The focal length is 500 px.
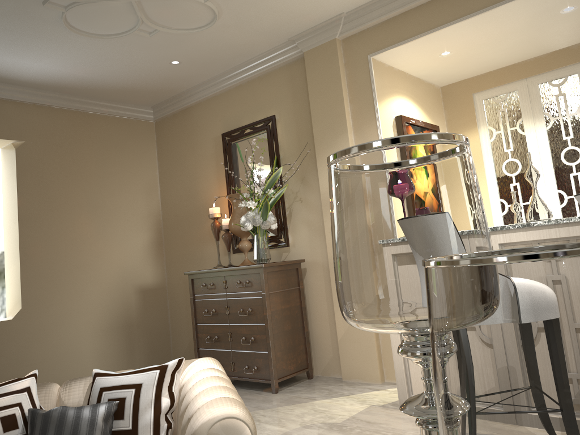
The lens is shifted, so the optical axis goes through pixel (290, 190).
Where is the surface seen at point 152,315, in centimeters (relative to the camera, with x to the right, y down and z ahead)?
(-123, 111, 448)

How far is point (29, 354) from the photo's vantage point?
366cm

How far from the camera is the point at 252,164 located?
3957 millimetres

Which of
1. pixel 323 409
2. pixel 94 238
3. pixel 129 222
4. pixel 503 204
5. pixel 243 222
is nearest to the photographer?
pixel 323 409

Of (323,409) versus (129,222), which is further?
(129,222)

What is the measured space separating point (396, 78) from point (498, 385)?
3.24m

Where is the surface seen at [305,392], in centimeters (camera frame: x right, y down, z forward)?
(10, 125, 310)

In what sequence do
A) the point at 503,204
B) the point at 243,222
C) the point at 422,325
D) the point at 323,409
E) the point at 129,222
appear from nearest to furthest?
1. the point at 422,325
2. the point at 323,409
3. the point at 243,222
4. the point at 503,204
5. the point at 129,222

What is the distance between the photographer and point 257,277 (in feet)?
10.7

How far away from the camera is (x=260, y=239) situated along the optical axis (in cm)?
337

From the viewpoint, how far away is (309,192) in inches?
141

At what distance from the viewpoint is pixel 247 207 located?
145 inches

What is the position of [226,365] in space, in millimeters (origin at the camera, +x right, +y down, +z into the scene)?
(-438, 1198, 3445)

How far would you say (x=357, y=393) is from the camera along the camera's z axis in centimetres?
296

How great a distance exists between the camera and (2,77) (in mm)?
3708

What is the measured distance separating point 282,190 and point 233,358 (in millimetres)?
1192

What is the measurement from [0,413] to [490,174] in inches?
138

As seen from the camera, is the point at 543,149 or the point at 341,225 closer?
the point at 341,225

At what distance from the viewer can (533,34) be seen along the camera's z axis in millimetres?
3201

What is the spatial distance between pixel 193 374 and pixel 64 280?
2961mm

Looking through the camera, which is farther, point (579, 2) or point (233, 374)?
point (233, 374)

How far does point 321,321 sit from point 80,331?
76.8 inches

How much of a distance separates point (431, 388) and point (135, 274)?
13.1 ft
